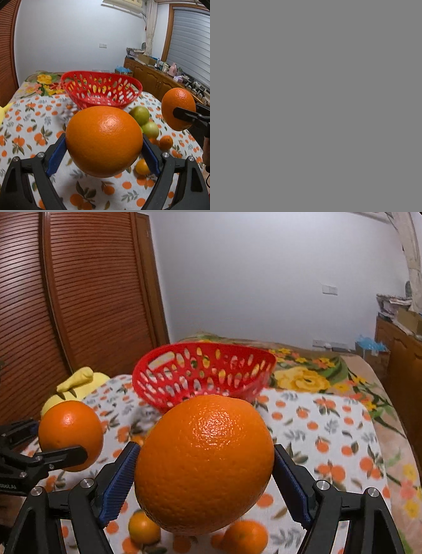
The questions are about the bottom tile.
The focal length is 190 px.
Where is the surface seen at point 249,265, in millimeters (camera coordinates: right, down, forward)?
(412, -1240, 1746)

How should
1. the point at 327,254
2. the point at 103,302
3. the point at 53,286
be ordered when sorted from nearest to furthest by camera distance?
the point at 53,286 < the point at 103,302 < the point at 327,254

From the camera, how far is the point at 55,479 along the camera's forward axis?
221 millimetres

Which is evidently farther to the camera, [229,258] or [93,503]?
[229,258]

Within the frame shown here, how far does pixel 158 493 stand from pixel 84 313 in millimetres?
1068

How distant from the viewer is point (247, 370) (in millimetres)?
375

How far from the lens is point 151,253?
1.868 m

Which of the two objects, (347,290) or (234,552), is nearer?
(234,552)

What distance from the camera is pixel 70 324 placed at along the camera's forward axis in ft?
2.458

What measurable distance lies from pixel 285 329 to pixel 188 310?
1.172m

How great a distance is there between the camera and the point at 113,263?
0.922 metres

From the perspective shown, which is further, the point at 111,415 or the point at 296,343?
the point at 296,343

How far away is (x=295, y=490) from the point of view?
71 millimetres

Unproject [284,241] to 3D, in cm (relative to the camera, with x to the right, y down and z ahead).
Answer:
(75.2, -143.9, 146.2)

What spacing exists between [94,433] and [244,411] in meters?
0.150

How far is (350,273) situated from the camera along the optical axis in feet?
4.450

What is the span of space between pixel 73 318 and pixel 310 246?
207.3cm

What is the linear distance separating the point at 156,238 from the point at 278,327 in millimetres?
1855

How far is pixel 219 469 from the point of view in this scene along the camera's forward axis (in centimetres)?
7.9

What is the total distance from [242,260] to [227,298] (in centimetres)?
48.7

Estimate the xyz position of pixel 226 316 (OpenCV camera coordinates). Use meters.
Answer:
(0.183, -0.770, 2.154)

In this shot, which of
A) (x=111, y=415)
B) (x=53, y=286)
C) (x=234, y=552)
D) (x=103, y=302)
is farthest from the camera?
(x=103, y=302)

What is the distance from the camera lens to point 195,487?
7.6cm
